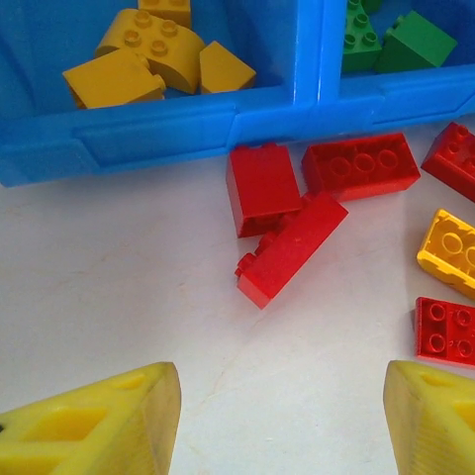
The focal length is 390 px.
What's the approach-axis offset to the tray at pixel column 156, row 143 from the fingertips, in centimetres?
Around 11.5 centimetres
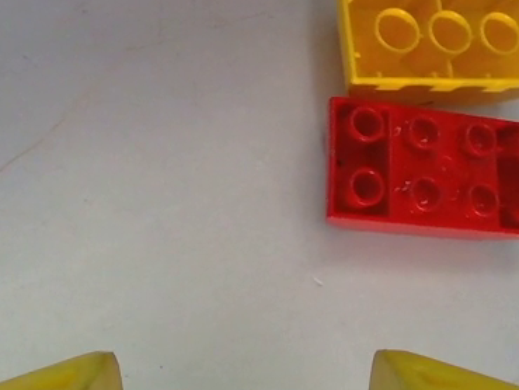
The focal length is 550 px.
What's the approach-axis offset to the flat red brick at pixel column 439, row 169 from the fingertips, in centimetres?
Around 6.0 centimetres
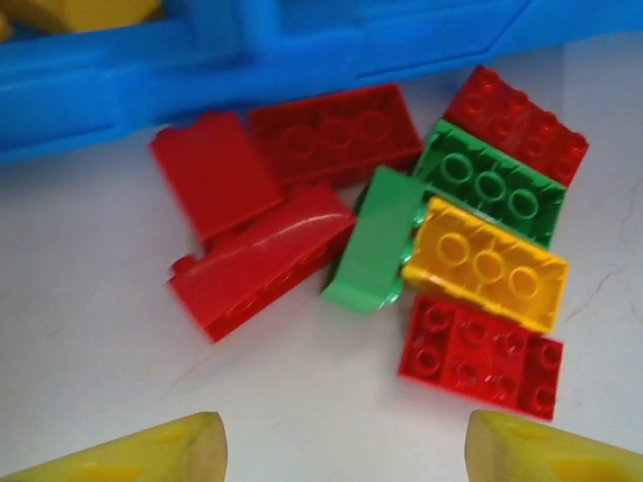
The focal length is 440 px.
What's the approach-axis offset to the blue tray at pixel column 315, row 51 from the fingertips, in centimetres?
Around 9.6 centimetres
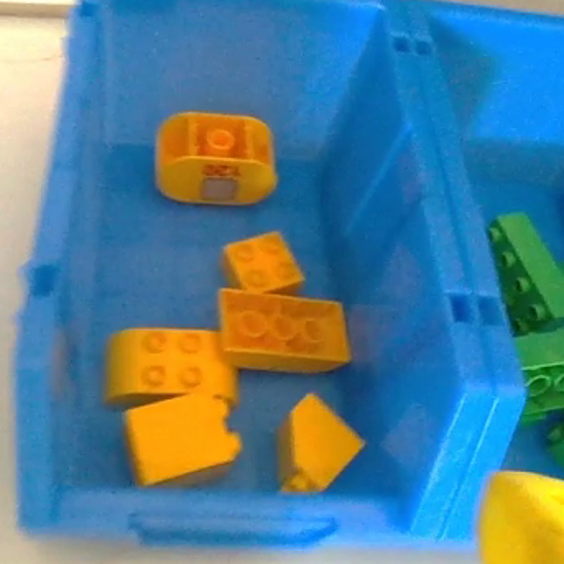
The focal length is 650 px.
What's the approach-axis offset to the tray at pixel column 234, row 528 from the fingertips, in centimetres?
Around 10.1 centimetres
